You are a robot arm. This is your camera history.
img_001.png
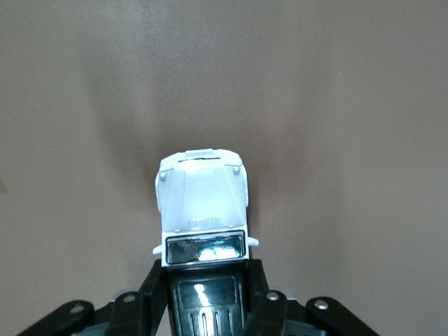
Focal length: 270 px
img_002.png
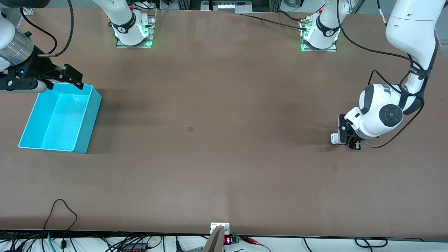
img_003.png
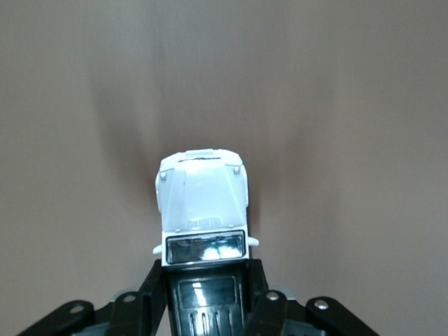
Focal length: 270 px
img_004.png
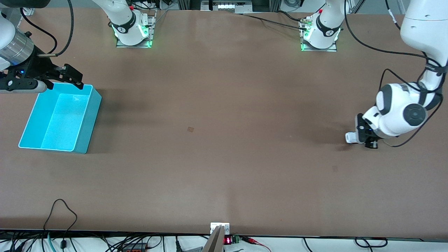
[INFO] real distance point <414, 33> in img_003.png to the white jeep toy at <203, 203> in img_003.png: 6.4 in.
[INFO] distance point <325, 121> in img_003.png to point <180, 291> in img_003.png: 5.1 in.
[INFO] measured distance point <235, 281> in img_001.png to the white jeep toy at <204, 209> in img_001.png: 1.5 in.
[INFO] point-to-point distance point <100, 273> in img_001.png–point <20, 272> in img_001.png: 2.0 in.
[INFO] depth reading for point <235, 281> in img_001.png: 5.3 in.
